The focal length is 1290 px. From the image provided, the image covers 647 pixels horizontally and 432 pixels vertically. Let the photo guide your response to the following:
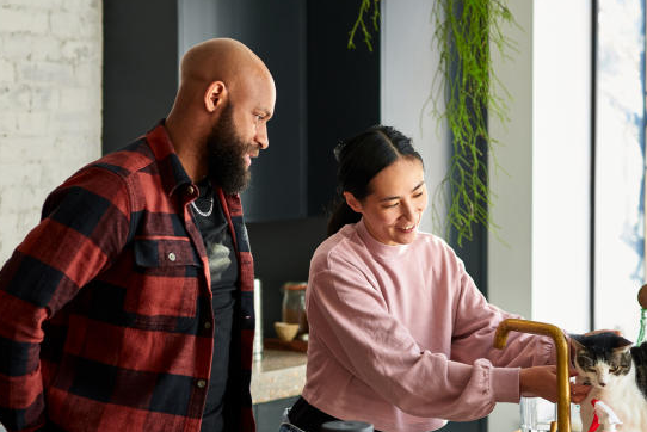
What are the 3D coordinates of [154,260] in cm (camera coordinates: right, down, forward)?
(-34, 9, 262)

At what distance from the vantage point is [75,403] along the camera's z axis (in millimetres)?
2607

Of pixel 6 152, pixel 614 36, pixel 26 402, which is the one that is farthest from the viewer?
pixel 614 36

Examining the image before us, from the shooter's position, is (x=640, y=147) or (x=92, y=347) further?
(x=640, y=147)

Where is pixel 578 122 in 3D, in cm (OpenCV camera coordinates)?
(109, -40, 556)

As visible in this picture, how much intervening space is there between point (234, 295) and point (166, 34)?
1.86 metres

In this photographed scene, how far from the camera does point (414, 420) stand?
8.95 feet

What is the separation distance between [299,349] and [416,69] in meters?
1.14

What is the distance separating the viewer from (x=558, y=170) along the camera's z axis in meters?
5.42

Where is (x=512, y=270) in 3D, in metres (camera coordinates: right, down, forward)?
(0.78, 0.22, 5.29)

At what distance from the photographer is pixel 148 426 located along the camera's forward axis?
2598 millimetres

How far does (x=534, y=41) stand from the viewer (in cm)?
526

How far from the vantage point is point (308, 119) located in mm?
4948

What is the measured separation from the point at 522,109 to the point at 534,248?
567 mm

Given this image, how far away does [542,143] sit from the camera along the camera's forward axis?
5.30 meters

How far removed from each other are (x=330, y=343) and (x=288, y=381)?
1695 millimetres

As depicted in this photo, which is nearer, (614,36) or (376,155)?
(376,155)

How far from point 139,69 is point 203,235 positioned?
6.17 ft

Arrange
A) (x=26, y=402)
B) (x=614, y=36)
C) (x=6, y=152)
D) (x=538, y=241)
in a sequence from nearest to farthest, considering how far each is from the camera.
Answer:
(x=26, y=402), (x=6, y=152), (x=538, y=241), (x=614, y=36)

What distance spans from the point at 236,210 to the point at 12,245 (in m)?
1.71

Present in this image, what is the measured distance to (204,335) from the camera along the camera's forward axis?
267 cm

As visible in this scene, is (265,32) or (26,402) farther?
(265,32)

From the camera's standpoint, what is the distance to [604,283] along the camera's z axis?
5.83 metres
